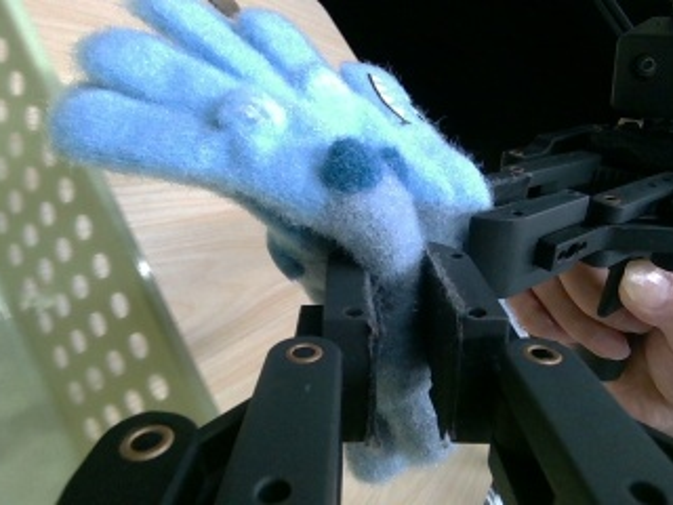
pixel [83, 440] camera distance: 176 millimeters
pixel [493, 192] z-depth: 137 millimeters
pixel [360, 219] camera range: 90 millimeters
estimated depth of pixel [236, 108]: 84 millimeters
